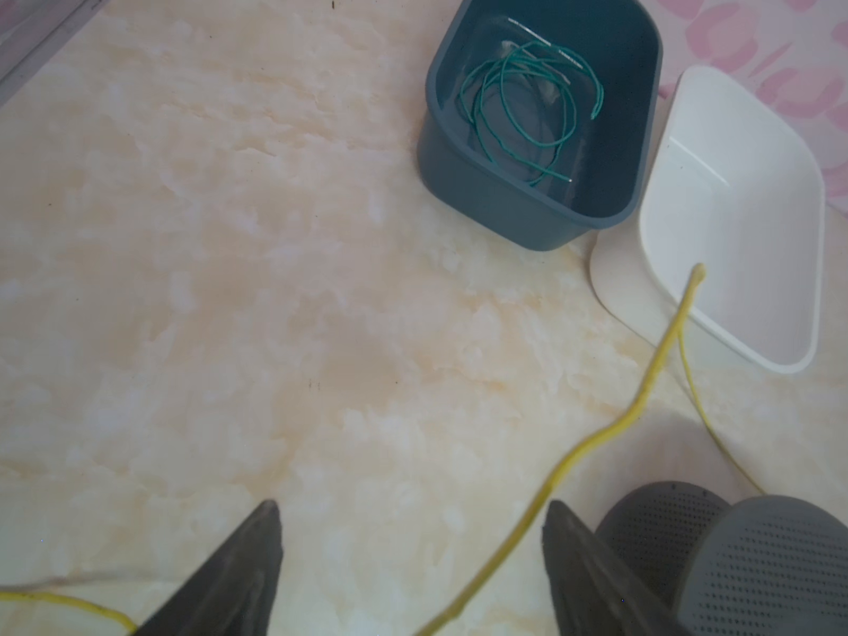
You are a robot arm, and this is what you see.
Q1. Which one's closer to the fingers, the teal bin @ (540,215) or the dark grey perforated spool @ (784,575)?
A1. the teal bin

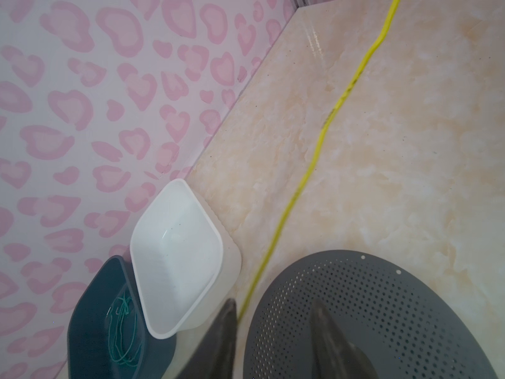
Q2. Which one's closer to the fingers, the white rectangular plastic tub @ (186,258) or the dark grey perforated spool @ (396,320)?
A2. the dark grey perforated spool

